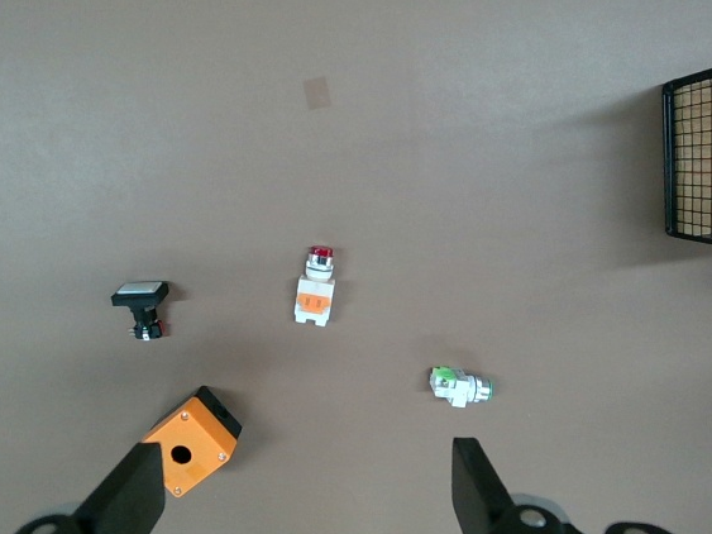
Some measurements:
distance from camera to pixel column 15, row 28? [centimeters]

48 centimeters

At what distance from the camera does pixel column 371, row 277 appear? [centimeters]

53 centimeters

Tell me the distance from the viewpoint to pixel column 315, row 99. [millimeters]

494 millimeters

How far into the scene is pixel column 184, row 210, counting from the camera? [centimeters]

51 centimeters

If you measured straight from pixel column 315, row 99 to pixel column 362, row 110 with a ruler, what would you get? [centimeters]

5 centimeters

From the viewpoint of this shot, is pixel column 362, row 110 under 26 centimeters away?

No

